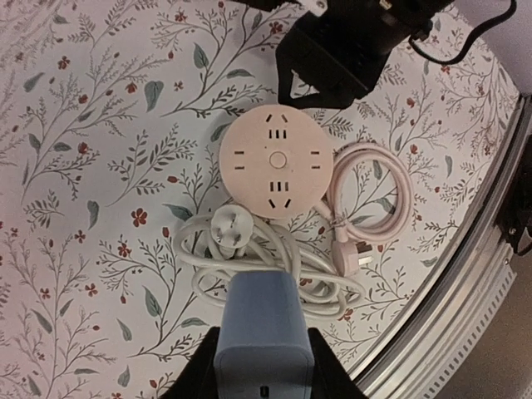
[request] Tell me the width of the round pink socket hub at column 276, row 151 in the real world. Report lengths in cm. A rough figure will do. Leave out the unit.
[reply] 10
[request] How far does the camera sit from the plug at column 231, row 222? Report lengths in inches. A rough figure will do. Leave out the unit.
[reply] 9
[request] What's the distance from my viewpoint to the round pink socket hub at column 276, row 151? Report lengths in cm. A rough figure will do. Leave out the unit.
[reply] 24
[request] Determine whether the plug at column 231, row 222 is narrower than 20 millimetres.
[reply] Nope
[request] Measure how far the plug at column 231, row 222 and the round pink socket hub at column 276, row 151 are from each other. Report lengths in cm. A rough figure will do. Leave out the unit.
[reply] 7
